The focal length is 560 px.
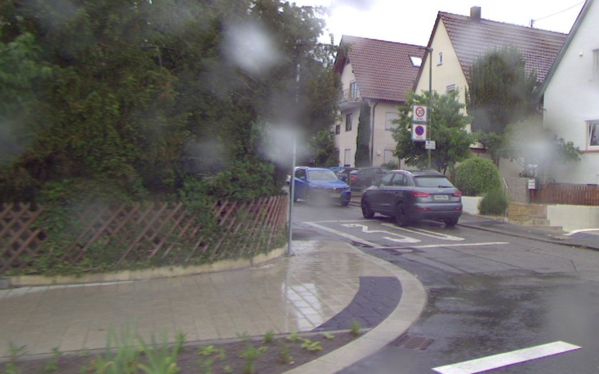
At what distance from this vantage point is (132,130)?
278 inches

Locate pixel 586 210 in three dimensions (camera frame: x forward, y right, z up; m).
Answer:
(19.60, 10.56, -0.84)

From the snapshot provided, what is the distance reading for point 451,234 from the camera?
12.8 m

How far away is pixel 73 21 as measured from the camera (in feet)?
21.8

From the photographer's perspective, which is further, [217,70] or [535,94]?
[535,94]

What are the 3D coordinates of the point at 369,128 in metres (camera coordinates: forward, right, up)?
(42.46, 5.42, 4.29)

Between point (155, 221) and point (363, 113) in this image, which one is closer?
point (155, 221)

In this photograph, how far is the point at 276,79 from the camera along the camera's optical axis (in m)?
8.05

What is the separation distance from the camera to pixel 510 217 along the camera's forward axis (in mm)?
17771

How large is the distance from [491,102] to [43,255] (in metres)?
20.9

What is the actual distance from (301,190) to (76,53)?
1872 centimetres

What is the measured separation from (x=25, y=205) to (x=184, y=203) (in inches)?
68.9

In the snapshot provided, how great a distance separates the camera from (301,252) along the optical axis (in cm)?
945

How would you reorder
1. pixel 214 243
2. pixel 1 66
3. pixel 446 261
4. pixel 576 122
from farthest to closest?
pixel 576 122
pixel 446 261
pixel 214 243
pixel 1 66

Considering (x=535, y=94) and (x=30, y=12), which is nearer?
(x=30, y=12)

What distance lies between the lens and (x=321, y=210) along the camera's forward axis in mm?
18788

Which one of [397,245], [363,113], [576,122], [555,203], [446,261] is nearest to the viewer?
[397,245]

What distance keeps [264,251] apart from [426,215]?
31.7 feet

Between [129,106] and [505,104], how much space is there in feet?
65.6

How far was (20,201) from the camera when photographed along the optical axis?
695cm

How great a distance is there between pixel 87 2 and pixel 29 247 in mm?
2800

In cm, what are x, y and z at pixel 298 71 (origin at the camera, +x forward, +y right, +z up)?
(868, 0, 172)

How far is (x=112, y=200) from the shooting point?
720 centimetres
